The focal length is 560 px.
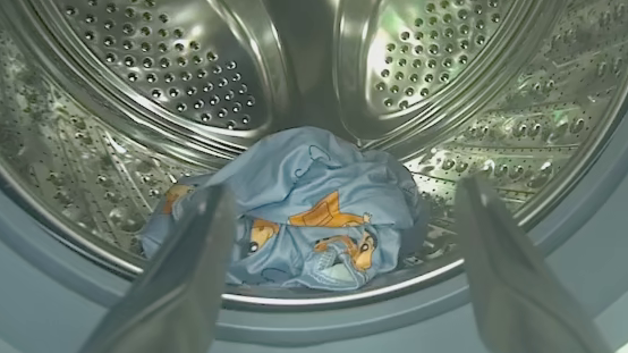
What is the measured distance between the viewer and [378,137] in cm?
56.4

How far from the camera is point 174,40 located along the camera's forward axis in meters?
0.50

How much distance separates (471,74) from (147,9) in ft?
1.01

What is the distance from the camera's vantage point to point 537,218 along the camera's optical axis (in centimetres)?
28.0

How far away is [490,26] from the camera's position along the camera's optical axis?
1.683 ft

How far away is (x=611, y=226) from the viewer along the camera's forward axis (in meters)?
0.23

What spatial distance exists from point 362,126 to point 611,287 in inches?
13.78

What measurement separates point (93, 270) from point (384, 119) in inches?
13.66

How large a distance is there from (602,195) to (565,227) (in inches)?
0.97

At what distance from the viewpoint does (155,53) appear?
0.51 m

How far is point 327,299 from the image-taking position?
323 millimetres

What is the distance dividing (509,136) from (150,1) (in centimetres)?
33.8

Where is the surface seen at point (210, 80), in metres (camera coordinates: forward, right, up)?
(0.523, -0.097, 0.090)

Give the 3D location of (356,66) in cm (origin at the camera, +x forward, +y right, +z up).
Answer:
(52.1, 4.0, 10.4)

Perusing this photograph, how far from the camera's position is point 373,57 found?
0.52 meters

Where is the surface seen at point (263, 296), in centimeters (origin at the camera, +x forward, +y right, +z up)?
(32.7, -2.8, -6.6)

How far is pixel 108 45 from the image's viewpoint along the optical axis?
1.639 ft
